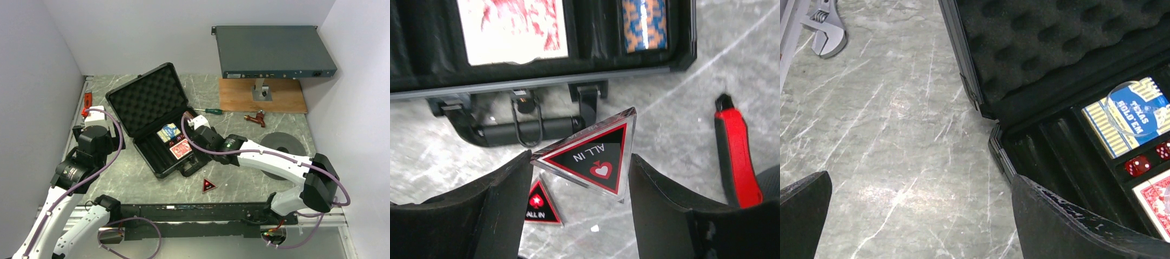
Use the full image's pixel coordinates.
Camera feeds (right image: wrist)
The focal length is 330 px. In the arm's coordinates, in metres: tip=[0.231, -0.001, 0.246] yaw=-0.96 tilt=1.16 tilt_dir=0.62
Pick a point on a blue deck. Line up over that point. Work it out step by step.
Blue deck: at (1133, 114)
Going straight down, the gripper lands at: (934, 213)
Error right in the image ≈ 0.222 m
Error up in the image ≈ 0.107 m
Image right, in the arm's axes = (cos(yaw), sin(yaw)) = (cos(-0.96), sin(-0.96)) = (0.574, -0.819)
Image up, in the arm's axes = (-sin(yaw), cos(yaw)) = (0.819, 0.574)
Move = error right × image right + error up × image up = 0.222 × (0.574, -0.819) + 0.107 × (0.819, 0.574) = (0.215, -0.120) m
Goal = tip + move = (0.231, -0.001) + (0.215, -0.120) = (0.446, -0.121) m
Length of the move = √(0.215² + (-0.120)²) = 0.246 m
Lined up already (within 0.02 m)? 0.246 ≥ 0.02, so no
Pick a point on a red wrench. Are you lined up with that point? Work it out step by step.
Red wrench: at (827, 21)
Going straight down, the gripper lands at: (934, 213)
Error right in the image ≈ -0.148 m
Error up in the image ≈ 0.259 m
Image right, in the arm's axes = (cos(yaw), sin(yaw)) = (cos(-0.96), sin(-0.96)) = (0.574, -0.819)
Image up, in the arm's axes = (-sin(yaw), cos(yaw)) = (0.819, 0.574)
Move = error right × image right + error up × image up = -0.148 × (0.574, -0.819) + 0.259 × (0.819, 0.574) = (0.127, 0.270) m
Goal = tip + move = (0.231, -0.001) + (0.127, 0.270) = (0.358, 0.269) m
Length of the move = √(0.127² + 0.270²) = 0.298 m
Lined up (within 0.02 m)? 0.298 ≥ 0.02, so no
